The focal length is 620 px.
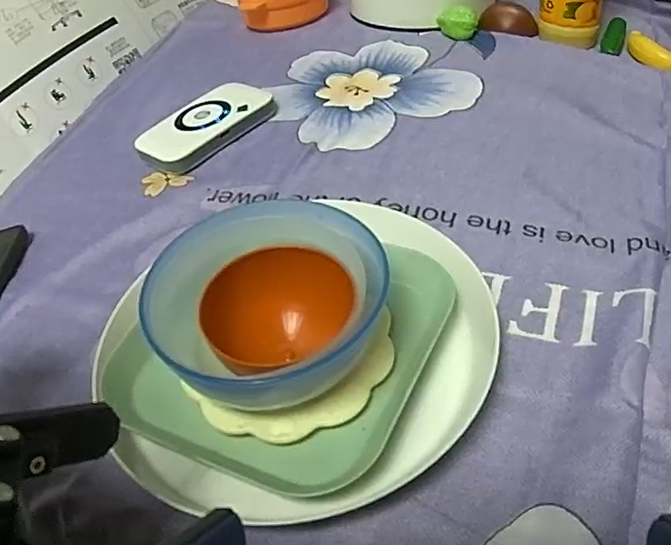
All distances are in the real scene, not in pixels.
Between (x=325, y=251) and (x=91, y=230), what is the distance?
21.0 centimetres

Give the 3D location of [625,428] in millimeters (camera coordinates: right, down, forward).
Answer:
(121, 64, 235)

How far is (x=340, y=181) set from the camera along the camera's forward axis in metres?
0.387

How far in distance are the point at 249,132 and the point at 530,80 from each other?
218mm

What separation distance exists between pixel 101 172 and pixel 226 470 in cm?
29.6

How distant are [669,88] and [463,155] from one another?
19.9 centimetres

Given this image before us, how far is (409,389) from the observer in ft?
0.823

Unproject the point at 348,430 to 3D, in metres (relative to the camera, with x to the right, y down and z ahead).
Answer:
(0.005, 0.064, 0.248)

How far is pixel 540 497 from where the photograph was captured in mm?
218

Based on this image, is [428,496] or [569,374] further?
[569,374]

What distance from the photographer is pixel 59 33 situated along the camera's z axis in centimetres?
57.5

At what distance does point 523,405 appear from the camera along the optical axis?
25.2 centimetres

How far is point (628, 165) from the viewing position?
36.8 cm

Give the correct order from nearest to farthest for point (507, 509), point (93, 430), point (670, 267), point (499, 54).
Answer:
point (93, 430)
point (507, 509)
point (670, 267)
point (499, 54)

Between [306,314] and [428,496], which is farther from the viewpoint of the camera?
[306,314]

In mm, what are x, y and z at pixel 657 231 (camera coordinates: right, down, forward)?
(180, -28, 320)

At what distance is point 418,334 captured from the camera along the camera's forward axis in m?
0.275

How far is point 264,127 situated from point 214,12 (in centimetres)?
27.6

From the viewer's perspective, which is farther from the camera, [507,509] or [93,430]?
[507,509]

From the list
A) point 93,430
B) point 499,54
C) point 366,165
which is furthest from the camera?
point 499,54

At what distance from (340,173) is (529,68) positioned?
0.199m

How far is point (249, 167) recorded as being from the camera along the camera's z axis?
41.6 cm

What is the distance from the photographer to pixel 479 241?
331mm
